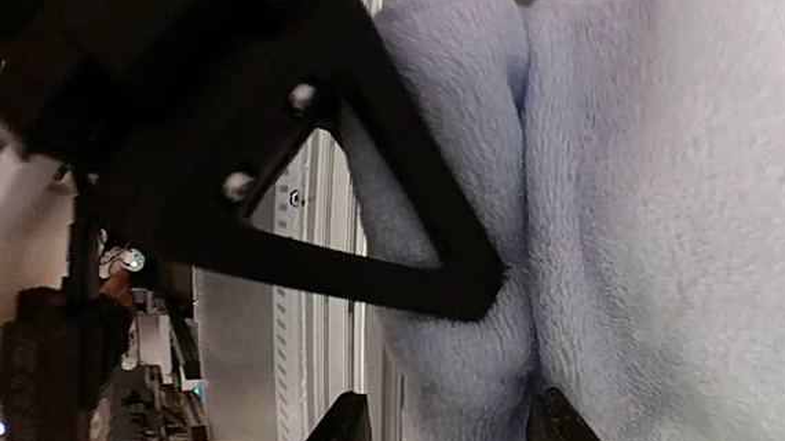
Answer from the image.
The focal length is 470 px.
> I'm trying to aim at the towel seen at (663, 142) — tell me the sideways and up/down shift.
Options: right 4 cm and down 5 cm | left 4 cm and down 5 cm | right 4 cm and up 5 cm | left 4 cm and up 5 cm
right 4 cm and up 5 cm
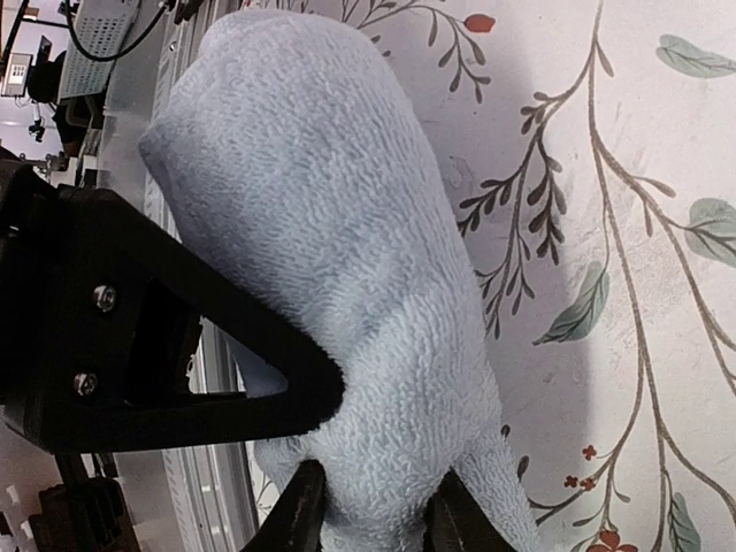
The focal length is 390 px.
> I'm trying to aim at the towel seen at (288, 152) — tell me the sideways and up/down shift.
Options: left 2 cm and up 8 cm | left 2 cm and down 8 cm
left 2 cm and up 8 cm
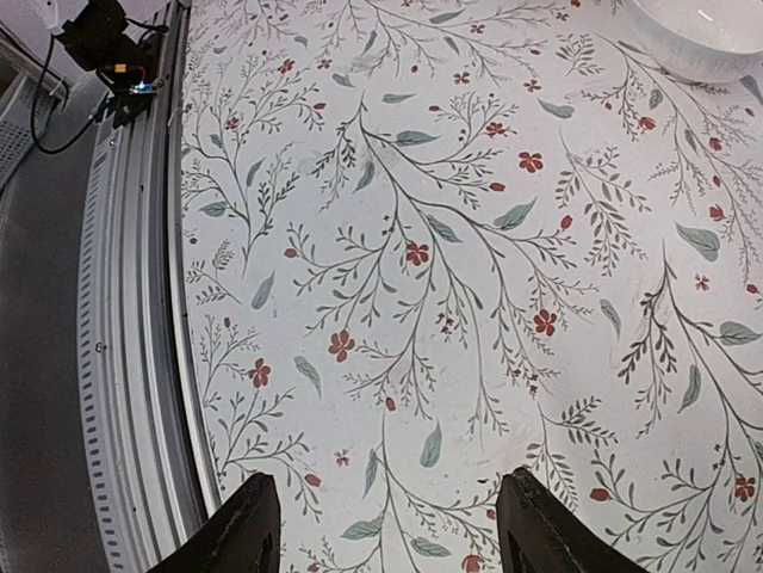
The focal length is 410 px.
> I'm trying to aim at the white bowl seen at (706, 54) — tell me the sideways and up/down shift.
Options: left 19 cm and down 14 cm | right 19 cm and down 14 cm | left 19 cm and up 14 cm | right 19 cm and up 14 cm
right 19 cm and up 14 cm
